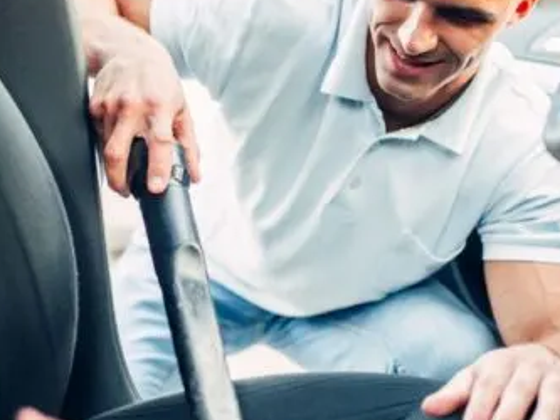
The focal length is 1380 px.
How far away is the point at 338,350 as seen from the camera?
1.48m

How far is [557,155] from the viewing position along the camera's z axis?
3.12 ft

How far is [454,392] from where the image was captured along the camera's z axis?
0.98 meters

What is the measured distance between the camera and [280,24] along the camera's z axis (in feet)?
4.98

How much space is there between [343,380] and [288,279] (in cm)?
45

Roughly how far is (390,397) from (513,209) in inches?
19.1

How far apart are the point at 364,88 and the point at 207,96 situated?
204mm

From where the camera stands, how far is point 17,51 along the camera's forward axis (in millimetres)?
1108

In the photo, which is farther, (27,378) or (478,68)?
(478,68)

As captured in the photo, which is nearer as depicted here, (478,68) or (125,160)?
(125,160)

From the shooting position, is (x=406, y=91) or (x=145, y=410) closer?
(x=145, y=410)

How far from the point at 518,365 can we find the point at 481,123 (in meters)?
0.55

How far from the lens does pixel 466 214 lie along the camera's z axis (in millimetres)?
1486

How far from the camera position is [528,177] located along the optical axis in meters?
1.47

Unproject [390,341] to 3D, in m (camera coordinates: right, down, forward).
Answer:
(0.12, 0.14, 1.47)

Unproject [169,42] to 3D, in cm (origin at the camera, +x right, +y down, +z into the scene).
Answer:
(-12, -18, 151)

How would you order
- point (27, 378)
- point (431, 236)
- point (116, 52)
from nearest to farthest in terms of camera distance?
point (27, 378) < point (116, 52) < point (431, 236)

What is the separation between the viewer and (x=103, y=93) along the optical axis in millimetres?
1156

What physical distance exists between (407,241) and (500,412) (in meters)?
0.55

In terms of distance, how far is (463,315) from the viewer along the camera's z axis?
150 centimetres

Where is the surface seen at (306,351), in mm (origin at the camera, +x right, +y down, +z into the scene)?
(29, 155, 1505)

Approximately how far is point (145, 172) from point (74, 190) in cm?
7

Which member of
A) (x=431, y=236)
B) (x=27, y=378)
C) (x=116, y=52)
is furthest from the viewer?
(x=431, y=236)
